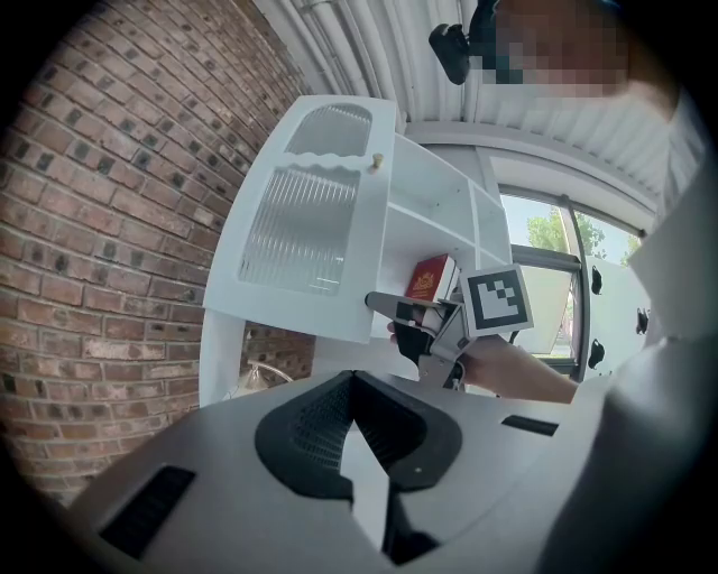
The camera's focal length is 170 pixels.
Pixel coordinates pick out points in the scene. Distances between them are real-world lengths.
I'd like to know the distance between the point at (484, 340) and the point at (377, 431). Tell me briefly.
Just about 13.8 cm.

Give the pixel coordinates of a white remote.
I can't tell, because I don't see any white remote.

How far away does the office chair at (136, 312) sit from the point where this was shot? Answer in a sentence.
This photo doesn't show any office chair.

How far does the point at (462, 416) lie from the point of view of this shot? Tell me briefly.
About 5.1 cm.

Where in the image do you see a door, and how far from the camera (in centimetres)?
(302, 223), 32.2 cm

